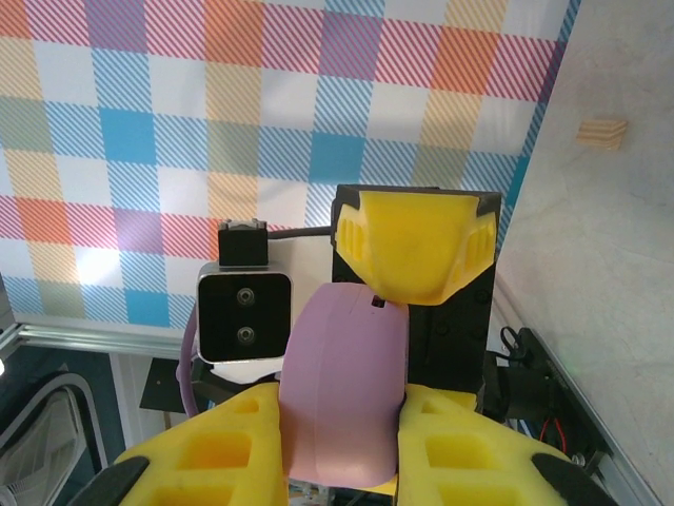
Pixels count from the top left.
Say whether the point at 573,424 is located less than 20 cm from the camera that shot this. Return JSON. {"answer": false}
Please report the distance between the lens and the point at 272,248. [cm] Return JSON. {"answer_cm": 19.9}
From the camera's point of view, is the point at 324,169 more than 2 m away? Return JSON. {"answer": false}
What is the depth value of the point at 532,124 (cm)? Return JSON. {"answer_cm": 66.8}
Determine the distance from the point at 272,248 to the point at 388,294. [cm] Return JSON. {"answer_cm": 10.4}
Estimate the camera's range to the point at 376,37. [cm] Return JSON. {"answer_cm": 61.3}
